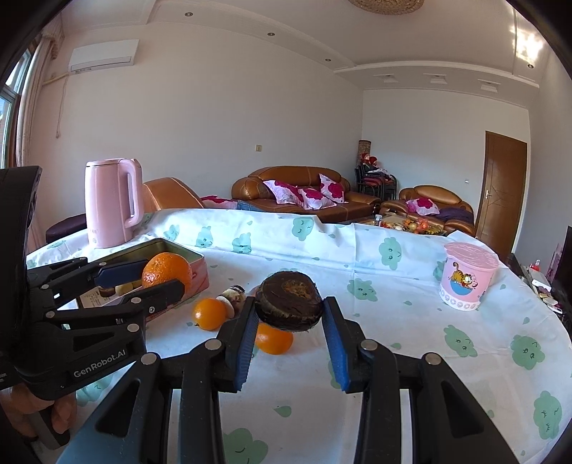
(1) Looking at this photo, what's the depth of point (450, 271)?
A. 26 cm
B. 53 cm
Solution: A.
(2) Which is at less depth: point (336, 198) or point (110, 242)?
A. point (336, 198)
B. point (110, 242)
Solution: B.
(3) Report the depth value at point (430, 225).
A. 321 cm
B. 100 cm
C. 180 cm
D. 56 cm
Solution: C.
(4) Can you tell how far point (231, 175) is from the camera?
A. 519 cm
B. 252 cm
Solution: B.
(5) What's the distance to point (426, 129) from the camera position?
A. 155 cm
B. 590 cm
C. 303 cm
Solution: C.
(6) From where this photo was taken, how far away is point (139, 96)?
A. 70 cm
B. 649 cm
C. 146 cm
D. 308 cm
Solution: C.
